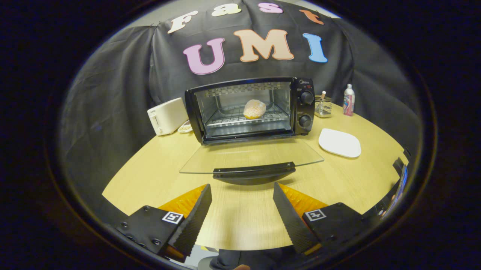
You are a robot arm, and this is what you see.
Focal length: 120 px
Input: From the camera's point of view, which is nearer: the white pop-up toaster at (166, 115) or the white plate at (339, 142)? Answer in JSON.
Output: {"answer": "white plate"}
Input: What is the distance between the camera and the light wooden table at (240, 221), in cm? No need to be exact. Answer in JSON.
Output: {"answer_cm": 15}
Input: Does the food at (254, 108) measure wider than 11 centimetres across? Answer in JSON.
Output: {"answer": false}
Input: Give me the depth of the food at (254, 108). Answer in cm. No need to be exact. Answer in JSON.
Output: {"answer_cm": 32}
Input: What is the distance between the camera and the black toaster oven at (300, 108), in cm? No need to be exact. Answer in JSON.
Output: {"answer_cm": 29}
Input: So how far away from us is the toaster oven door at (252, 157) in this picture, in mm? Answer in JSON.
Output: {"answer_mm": 302}
